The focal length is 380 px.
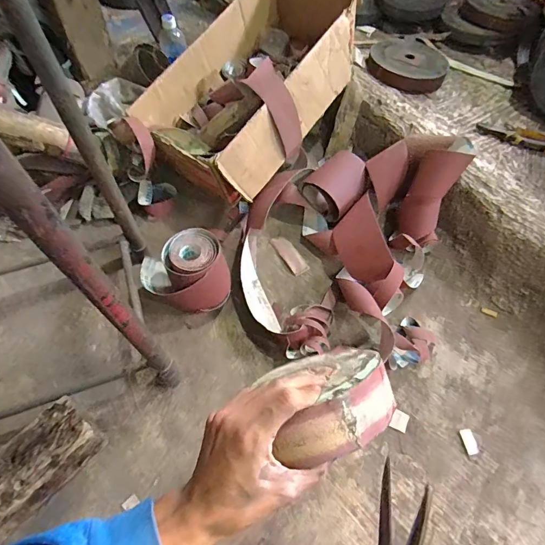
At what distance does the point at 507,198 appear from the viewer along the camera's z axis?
27.15 inches

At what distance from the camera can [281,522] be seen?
0.52 metres

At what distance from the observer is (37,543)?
0.930 ft

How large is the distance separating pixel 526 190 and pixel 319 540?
69.7cm

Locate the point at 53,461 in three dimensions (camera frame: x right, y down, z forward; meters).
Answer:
(-0.274, 0.237, 0.498)

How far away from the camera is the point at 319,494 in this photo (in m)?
0.54

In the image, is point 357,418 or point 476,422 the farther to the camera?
point 476,422

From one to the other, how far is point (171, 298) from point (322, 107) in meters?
0.49

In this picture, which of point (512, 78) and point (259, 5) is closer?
point (259, 5)

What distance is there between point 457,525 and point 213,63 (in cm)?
94.5

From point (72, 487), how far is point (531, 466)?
0.66 metres

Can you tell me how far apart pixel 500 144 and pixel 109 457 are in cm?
95.5

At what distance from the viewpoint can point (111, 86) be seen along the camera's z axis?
85.1cm

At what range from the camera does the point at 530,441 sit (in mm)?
567

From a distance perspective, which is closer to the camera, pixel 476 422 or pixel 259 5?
pixel 476 422

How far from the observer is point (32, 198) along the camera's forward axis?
251 millimetres

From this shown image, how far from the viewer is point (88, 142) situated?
1.679 ft

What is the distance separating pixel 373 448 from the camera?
1.874 ft

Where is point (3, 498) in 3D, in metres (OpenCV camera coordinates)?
(-0.320, 0.269, 0.476)

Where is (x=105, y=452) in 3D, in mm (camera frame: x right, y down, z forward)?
(-243, 262, 574)

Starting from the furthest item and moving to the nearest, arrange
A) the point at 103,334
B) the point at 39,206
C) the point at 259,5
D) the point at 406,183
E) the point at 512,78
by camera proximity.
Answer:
the point at 512,78 → the point at 259,5 → the point at 406,183 → the point at 103,334 → the point at 39,206

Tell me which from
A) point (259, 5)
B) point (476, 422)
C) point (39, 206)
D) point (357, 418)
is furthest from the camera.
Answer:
point (259, 5)

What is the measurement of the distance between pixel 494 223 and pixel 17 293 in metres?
0.88
